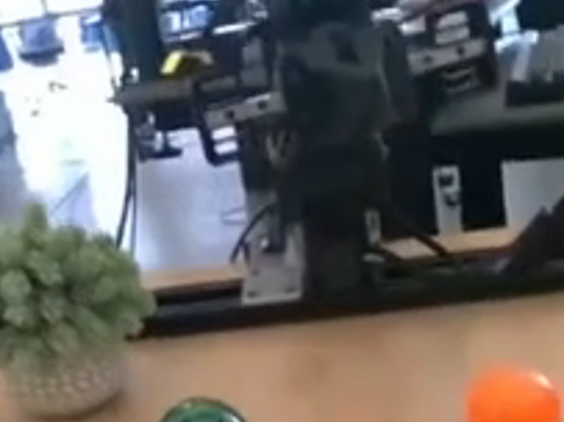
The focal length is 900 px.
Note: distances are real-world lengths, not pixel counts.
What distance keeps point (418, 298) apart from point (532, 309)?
87 millimetres

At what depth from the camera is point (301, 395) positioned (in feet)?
2.018

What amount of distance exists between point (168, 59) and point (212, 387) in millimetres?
736

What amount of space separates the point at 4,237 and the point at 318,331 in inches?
10.20

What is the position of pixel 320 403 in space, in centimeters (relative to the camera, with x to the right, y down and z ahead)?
(2.5, 13.0, 60.2)

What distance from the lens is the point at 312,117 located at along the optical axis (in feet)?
1.793

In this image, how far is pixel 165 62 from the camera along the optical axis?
1290 mm

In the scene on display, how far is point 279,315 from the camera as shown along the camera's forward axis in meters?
0.748

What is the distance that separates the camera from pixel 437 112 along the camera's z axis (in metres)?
1.159

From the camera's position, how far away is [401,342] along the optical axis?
681mm

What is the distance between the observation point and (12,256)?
58.7 cm

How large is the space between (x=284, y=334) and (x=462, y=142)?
48.5 centimetres

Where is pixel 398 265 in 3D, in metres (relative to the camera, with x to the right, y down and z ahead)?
(0.095, 0.047, 0.777)

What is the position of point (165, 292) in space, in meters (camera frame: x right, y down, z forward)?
(-0.106, 0.074, 0.804)

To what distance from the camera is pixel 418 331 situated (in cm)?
69.5

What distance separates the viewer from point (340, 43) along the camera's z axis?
0.548 m
